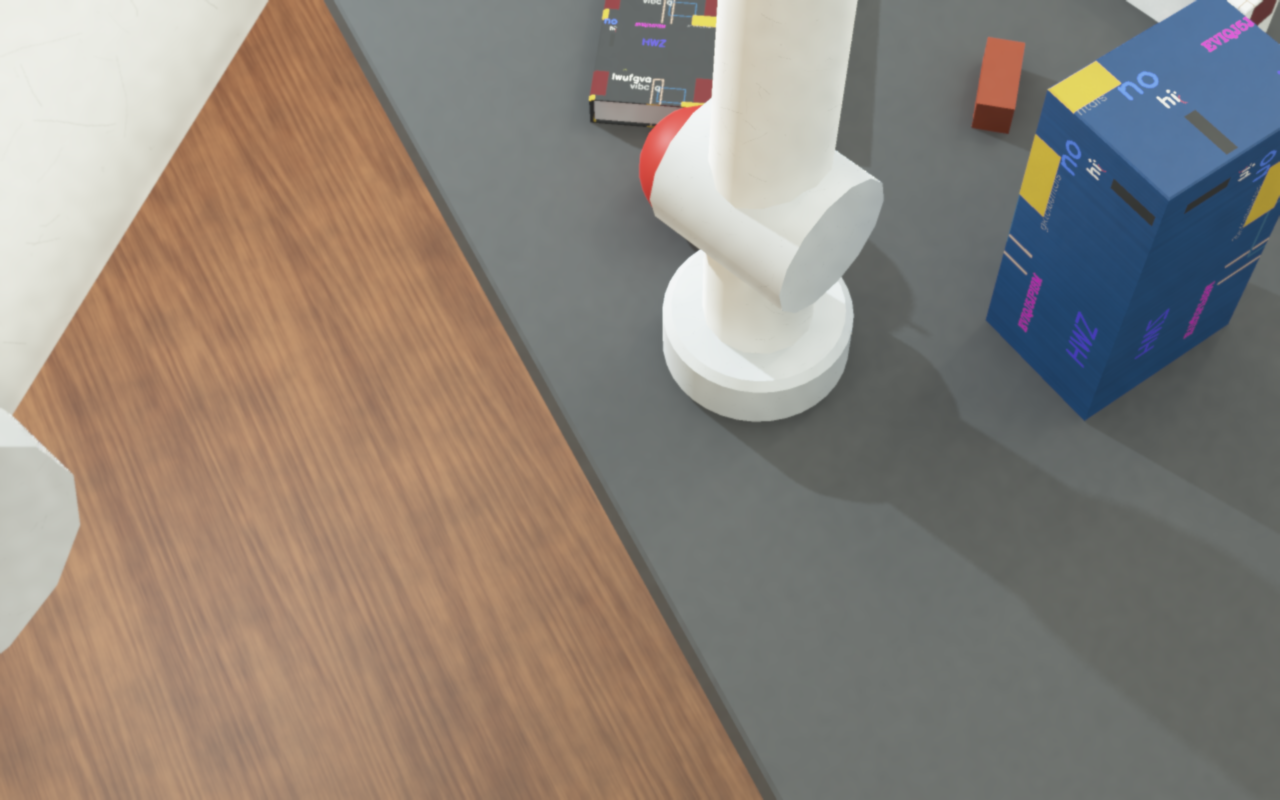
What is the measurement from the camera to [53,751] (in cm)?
163.5

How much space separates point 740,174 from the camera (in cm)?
77.0

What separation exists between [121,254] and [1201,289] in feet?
4.387

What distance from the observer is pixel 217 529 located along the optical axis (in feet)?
5.739

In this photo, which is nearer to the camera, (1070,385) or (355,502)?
(1070,385)

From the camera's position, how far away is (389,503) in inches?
69.36

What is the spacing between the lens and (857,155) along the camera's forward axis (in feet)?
3.237

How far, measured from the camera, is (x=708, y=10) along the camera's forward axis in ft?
3.334

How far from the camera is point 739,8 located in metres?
0.696

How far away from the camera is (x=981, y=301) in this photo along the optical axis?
936 millimetres

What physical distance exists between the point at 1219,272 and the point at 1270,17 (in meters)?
0.235

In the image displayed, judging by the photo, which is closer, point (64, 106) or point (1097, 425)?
point (64, 106)

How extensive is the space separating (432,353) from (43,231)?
151.3 cm

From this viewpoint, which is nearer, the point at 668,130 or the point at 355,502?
the point at 668,130

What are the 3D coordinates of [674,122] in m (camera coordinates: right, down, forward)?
(0.017, -0.141, 0.927)

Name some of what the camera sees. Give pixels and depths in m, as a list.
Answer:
- block [998,85]: 0.984 m

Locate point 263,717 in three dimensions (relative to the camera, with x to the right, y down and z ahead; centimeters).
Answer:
(-33.9, 28.6, 164.9)

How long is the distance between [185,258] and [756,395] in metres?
1.178
